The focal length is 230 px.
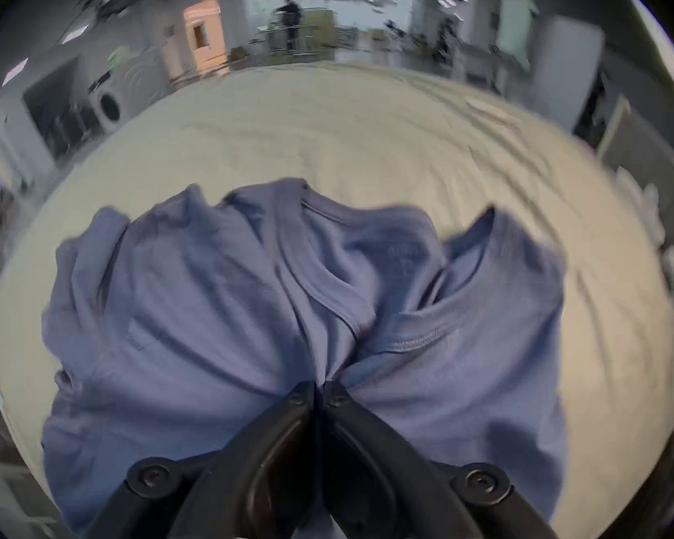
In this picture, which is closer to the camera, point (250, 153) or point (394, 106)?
point (250, 153)

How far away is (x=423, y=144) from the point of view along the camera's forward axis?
0.243 m

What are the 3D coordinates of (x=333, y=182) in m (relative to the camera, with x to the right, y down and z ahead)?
(-0.002, -0.076, 0.195)

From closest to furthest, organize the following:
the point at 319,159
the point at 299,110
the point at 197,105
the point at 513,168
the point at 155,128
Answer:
the point at 319,159 → the point at 513,168 → the point at 299,110 → the point at 155,128 → the point at 197,105

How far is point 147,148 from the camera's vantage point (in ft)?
0.923

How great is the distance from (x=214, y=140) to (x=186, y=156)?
0.140 feet

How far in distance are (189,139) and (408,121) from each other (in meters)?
0.321

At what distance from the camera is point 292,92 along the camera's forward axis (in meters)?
0.365

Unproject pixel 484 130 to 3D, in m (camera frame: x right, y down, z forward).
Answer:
(0.253, -0.242, 0.306)

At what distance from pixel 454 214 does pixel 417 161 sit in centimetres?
7.9

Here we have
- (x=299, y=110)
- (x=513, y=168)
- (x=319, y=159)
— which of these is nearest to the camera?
(x=319, y=159)

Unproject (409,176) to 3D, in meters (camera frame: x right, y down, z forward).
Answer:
(0.068, -0.087, 0.203)

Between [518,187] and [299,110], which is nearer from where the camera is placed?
[518,187]

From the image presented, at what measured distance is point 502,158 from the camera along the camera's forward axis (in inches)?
9.91

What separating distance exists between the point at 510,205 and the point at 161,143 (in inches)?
19.50

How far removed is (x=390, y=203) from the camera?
182 millimetres

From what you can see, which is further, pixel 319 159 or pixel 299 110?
pixel 299 110

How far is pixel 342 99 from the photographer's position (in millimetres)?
328

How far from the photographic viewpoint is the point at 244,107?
0.329 meters

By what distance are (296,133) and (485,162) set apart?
23.4 centimetres

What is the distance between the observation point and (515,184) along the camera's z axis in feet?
0.712

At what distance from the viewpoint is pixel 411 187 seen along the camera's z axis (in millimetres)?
195

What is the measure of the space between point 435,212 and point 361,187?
65 millimetres
